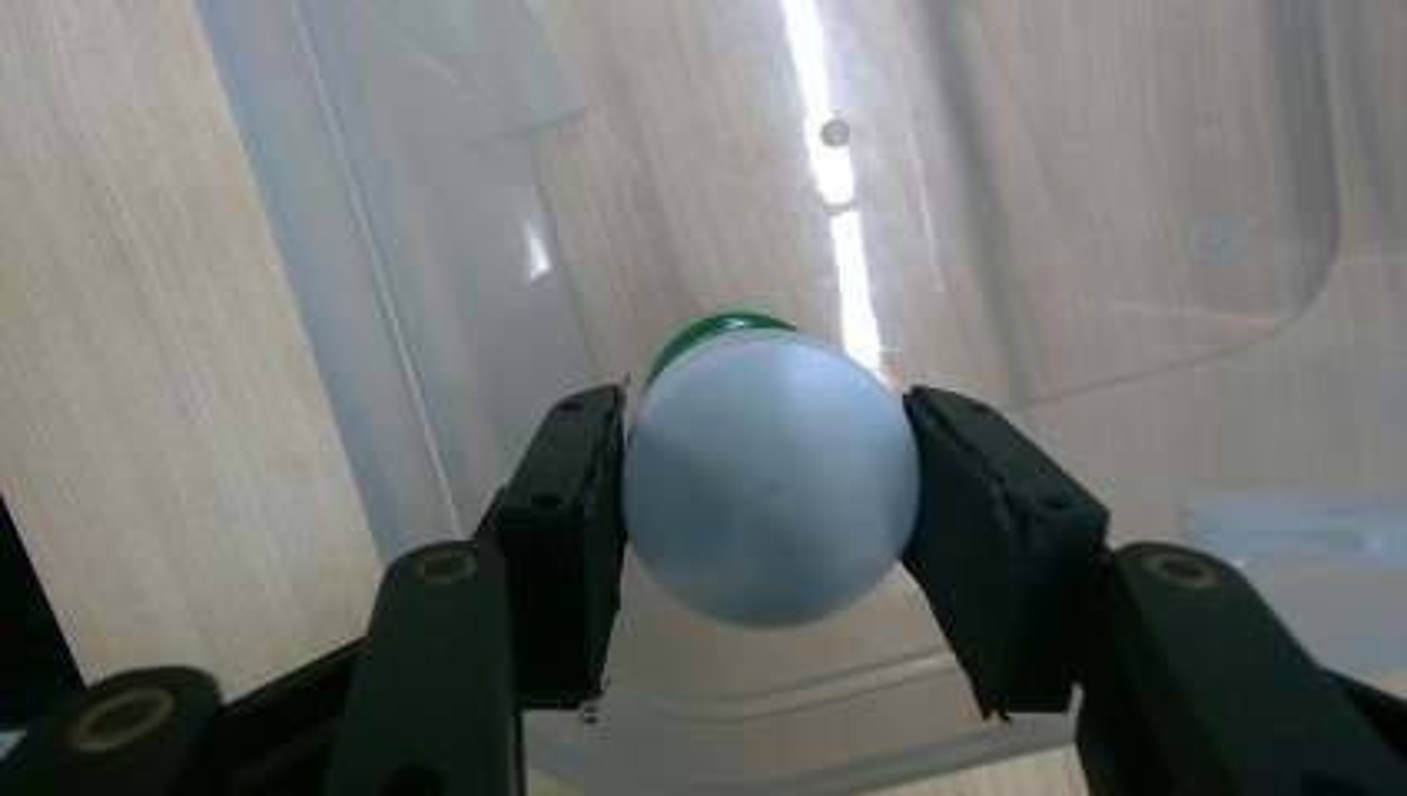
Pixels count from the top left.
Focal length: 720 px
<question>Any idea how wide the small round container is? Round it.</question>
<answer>Somewhere near 4 cm.</answer>
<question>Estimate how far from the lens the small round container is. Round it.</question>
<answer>Somewhere near 9 cm.</answer>
